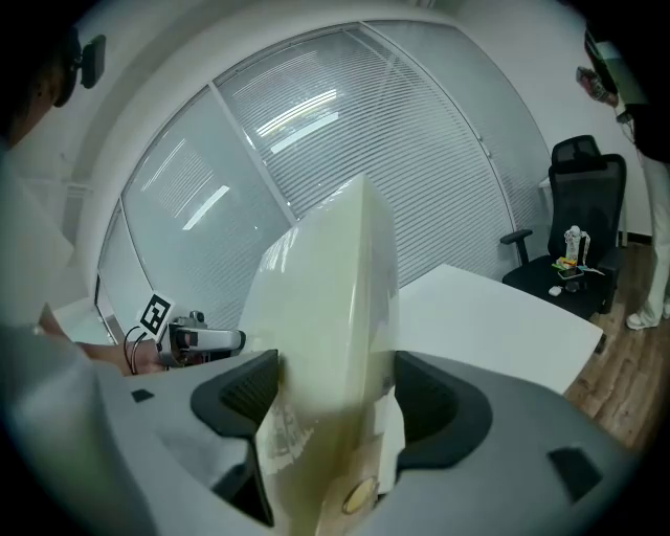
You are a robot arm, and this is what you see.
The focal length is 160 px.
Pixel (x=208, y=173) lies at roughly 22.0 inches from the camera.
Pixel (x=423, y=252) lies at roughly 26.0 inches from the camera.
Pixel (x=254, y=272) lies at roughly 25.8 inches from the camera.
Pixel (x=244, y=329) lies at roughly 5.9 inches from the camera.
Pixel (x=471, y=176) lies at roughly 23.1 inches from the camera.
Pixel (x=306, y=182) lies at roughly 23.3 inches from the camera.
